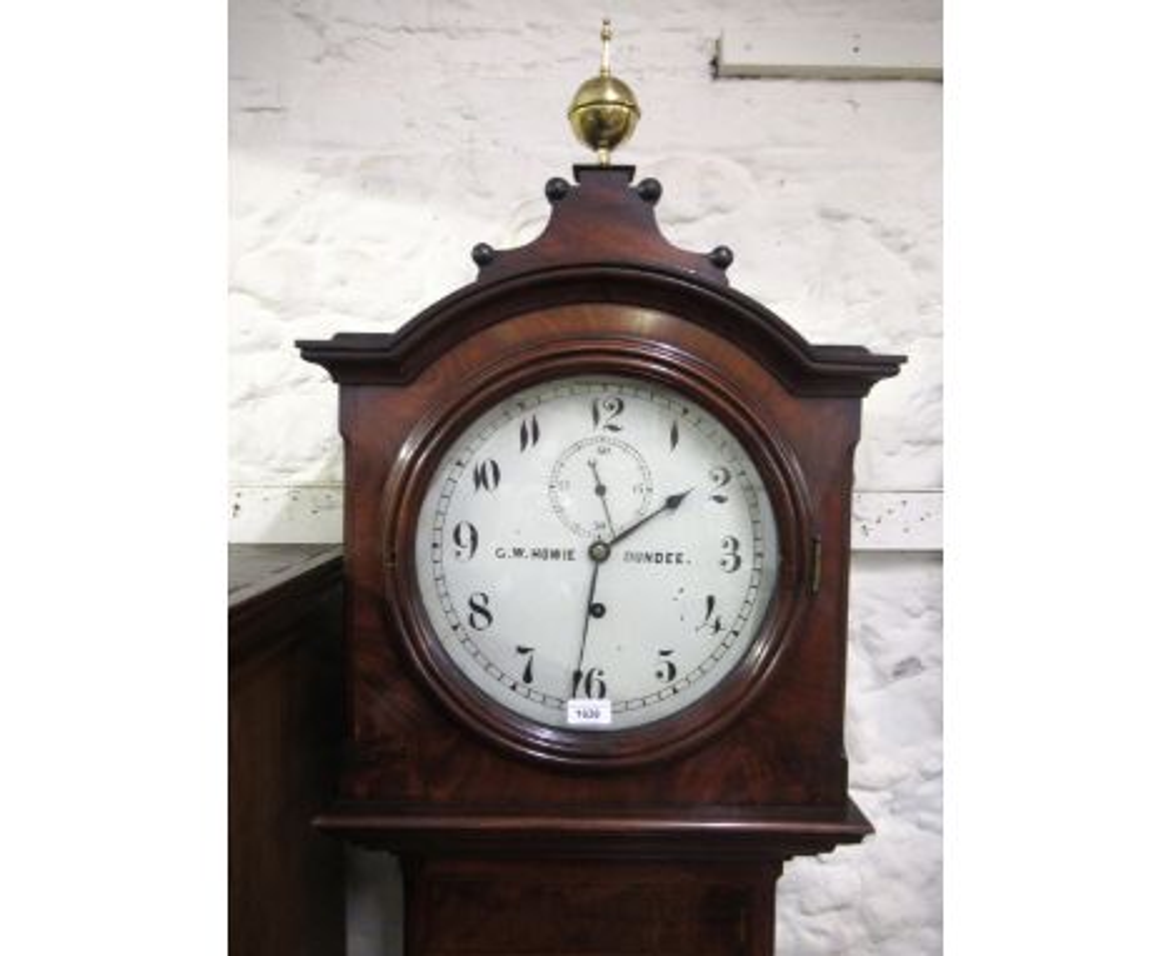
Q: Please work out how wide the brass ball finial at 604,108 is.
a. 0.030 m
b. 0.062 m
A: b
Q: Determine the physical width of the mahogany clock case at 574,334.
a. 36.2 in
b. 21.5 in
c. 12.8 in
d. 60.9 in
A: b
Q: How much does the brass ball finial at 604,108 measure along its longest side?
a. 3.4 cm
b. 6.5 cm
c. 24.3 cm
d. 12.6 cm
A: d
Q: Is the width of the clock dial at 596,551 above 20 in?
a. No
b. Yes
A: a
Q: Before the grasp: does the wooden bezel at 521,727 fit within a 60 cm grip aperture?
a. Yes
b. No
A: a
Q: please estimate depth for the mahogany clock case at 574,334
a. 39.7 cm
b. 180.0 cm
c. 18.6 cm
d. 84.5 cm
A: d
